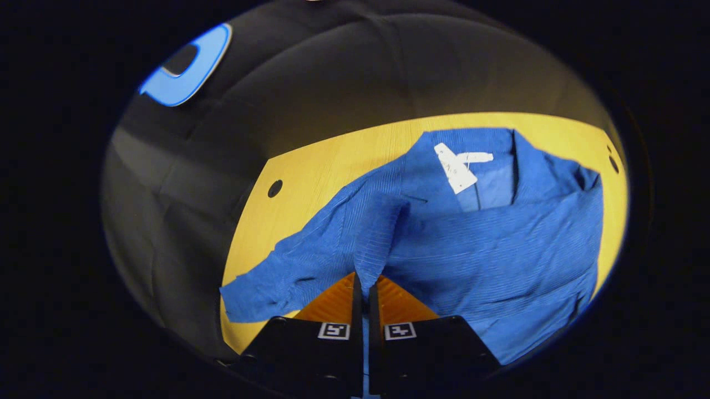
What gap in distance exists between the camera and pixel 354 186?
0.993 ft

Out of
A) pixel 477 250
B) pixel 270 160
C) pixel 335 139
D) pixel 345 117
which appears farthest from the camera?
pixel 270 160

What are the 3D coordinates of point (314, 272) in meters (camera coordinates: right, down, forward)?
(-0.062, 0.117, 0.243)

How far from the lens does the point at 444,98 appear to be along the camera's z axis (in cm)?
23.9

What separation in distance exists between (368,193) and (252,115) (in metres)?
0.34

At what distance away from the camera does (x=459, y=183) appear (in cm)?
21.2

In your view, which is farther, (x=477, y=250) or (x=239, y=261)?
(x=239, y=261)

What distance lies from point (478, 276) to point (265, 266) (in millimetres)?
350

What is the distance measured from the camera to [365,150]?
338 mm

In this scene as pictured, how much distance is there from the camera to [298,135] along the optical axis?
41.2cm

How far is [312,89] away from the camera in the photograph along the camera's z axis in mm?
253

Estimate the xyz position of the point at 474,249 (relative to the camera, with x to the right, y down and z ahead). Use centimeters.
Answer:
(12.6, 5.5, 15.4)

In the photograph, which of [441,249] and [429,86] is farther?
[429,86]

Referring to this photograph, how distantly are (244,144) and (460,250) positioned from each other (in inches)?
23.01

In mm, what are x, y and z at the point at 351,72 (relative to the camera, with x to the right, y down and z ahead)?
(-7, -239, 212)

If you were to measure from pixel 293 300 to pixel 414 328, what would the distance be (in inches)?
9.62

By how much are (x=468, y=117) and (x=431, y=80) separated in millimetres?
111

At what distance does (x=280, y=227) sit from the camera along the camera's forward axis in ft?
1.15

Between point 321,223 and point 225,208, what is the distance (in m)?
0.54

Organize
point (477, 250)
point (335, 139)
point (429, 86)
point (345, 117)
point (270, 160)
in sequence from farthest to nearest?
point (270, 160) → point (335, 139) → point (345, 117) → point (429, 86) → point (477, 250)

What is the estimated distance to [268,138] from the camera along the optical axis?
0.42 meters

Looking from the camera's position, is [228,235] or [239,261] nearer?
[239,261]

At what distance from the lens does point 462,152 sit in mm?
226
